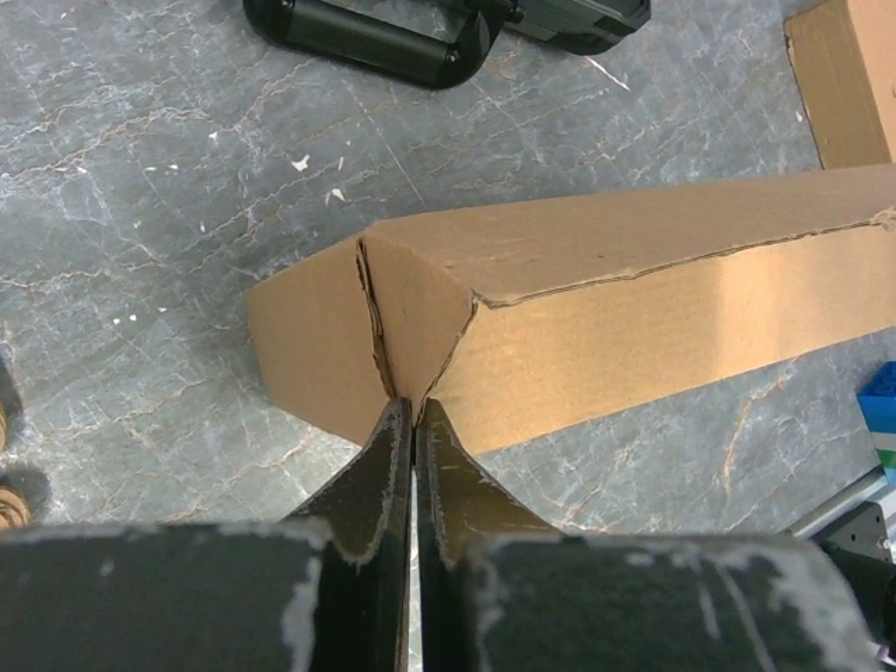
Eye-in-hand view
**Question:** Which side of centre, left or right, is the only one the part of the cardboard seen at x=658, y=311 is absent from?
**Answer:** left

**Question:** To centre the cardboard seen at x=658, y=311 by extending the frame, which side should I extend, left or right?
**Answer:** right

